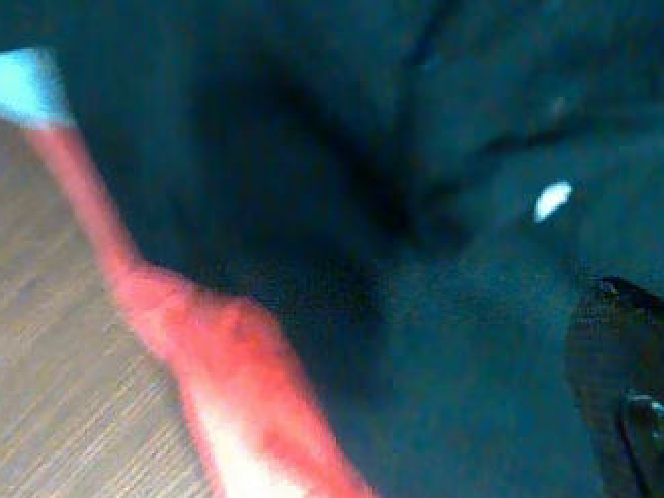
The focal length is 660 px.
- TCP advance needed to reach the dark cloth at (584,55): 8.2 centimetres.
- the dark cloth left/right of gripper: Right.
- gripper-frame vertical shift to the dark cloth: Up by 3.0 centimetres.
